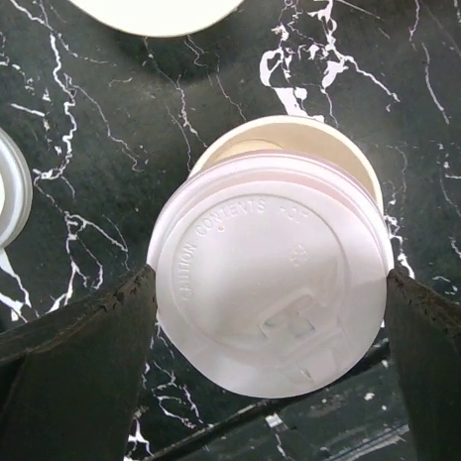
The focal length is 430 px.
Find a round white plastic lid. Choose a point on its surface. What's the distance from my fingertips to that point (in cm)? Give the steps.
Where the fingertips would meet: at (269, 278), depth: about 14.9 cm
Round white plastic lid: at (270, 284), depth: about 14.1 cm
Forward = object depth - fingertip depth = 14.1 - 14.9 = -0.8 cm
Right of the fingertips: about 0.0 cm
Down from the fingertips: about 0.1 cm
Total distance = sqrt(forward^2 + right^2 + down^2) = sqrt((-0.8)^2 + 0.0^2 + 0.1^2) = 0.8 cm
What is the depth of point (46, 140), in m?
0.24
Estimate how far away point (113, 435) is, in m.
0.11
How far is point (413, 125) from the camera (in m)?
0.28
